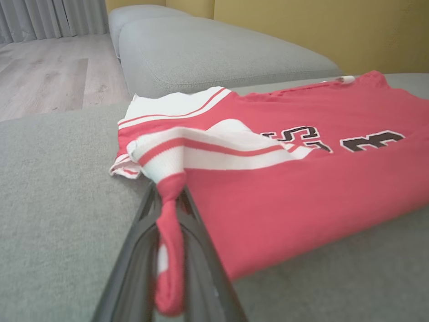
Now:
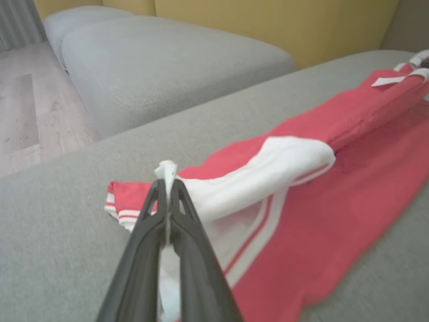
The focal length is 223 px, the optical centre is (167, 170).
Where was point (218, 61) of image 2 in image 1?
[260, 58]
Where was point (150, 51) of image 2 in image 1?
[198, 42]
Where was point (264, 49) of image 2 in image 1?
[311, 56]
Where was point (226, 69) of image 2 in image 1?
[267, 67]
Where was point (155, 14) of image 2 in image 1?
[212, 17]
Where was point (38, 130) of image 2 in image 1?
[83, 106]
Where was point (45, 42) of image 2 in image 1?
[106, 34]
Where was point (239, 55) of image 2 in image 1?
[283, 56]
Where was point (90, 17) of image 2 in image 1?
[151, 13]
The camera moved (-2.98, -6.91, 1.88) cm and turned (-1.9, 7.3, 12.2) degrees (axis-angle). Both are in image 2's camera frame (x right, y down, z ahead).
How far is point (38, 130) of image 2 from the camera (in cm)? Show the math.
In image 1: (83, 106)
Lens distortion: small
Without the rotation = (83, 106) rotated by (1.9, -7.3, -12.2) degrees = (34, 117)
Disparity in y = 117 − 130 = -13 px
Pixels from centre = 117 − 170 = -53 px
Depth = (focal length × move down − pixels from centre × move ahead) / disparity = (223 × (-6.91) − (-53) × 1.88) / (-13) = (-1540.93 − (-99.64)) / (-13) = -1441.29 / (-13) = 110.9 cm
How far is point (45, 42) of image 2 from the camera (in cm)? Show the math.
In image 1: (106, 34)
Lens distortion: small
Without the rotation = (106, 34) rotated by (1.9, -7.3, -12.2) degrees = (42, 36)
Disparity in y = 36 − 42 = -6 px, too small to triangulate
Estimated depth ≈ 273.2 cm
